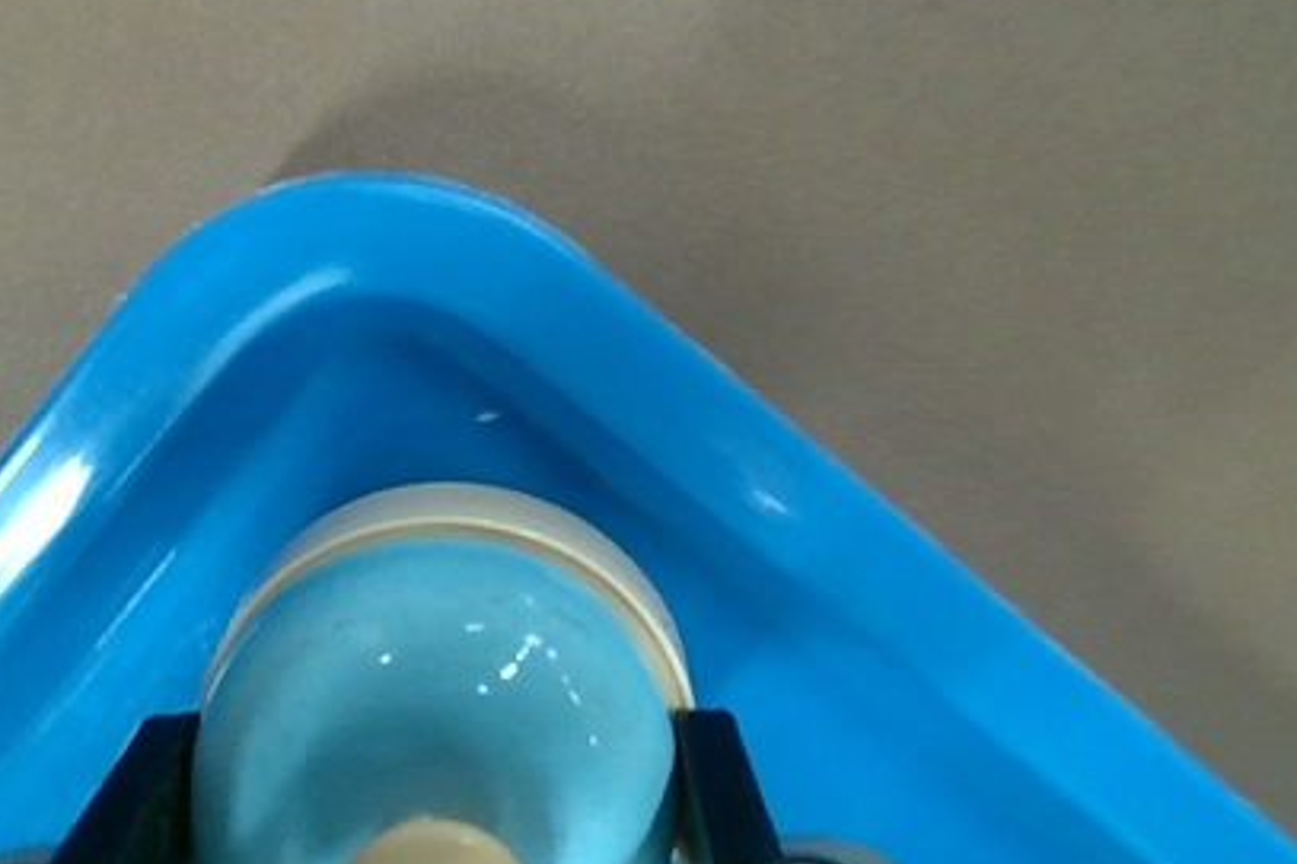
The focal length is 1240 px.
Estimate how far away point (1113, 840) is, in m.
0.159
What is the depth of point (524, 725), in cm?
13.4
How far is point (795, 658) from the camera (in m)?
0.182
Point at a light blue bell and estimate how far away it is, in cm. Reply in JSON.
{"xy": [438, 725], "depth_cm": 13.3}
